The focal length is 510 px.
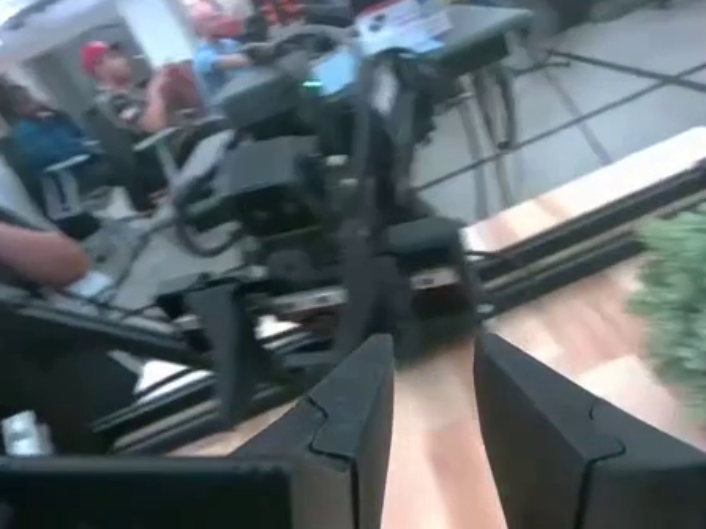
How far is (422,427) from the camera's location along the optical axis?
0.410 metres

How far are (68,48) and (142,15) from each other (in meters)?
0.525

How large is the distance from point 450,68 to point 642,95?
246.1 centimetres

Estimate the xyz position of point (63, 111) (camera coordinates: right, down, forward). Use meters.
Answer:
(-1.752, -0.932, 3.219)

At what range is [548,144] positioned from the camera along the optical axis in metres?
2.711

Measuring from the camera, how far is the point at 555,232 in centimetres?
51.8

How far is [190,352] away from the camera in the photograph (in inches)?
18.47

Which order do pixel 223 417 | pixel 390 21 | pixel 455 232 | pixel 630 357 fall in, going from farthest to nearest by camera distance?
pixel 390 21 → pixel 630 357 → pixel 455 232 → pixel 223 417

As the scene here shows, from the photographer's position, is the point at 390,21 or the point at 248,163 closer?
the point at 248,163

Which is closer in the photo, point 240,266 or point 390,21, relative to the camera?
point 240,266

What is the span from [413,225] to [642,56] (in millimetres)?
3617

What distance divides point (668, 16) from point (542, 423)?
4.497 m

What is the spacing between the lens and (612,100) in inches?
111.72

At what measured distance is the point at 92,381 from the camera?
20.53 inches

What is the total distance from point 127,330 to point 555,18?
4357mm

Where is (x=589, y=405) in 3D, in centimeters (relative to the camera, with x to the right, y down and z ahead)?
(3.3, 2.0, 7.0)

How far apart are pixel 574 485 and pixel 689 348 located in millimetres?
245

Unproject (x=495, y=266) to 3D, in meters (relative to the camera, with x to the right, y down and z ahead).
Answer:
(0.146, 0.002, 0.516)

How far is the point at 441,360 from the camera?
46.3 cm

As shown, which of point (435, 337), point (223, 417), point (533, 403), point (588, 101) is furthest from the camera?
point (588, 101)

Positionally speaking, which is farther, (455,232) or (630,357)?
(630,357)

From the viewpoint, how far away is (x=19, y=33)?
133.38 inches

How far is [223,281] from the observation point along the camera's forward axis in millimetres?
287
